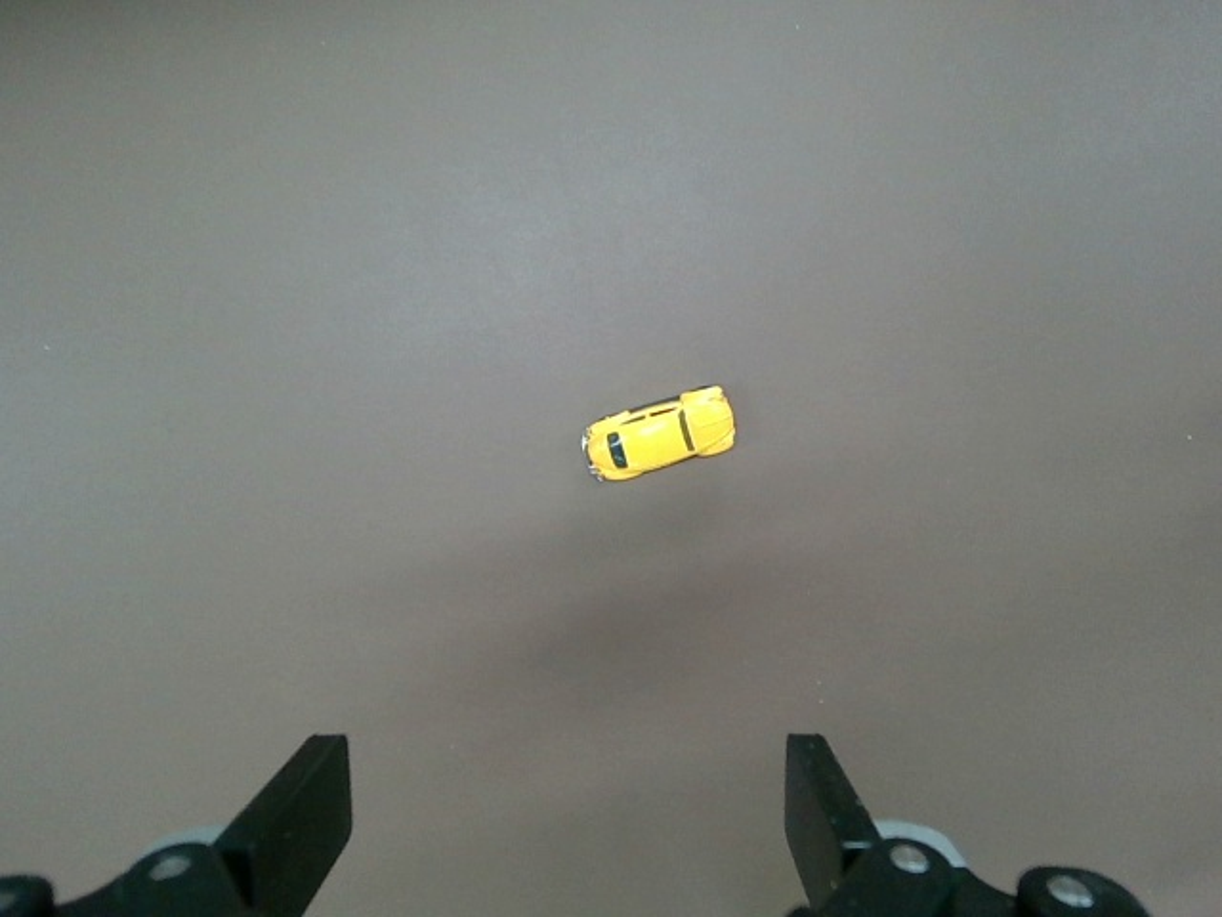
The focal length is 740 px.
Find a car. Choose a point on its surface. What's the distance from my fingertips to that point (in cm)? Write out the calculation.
Where the fingertips would meet: at (570, 746), depth ≈ 16.4 cm
Car: at (657, 434), depth ≈ 51.4 cm
Ahead = object depth − fingertip depth = 51.4 − 16.4 = 35.0 cm
Right of the fingertips ≈ 3.9 cm
Down from the fingertips ≈ -8.5 cm
Distance = √(ahead² + right² + down²) = √(35.0² + 3.9² + (-8.5)²) = 36.2 cm
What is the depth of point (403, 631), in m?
0.560
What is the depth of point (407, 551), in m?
0.551
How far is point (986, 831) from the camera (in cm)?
60.6
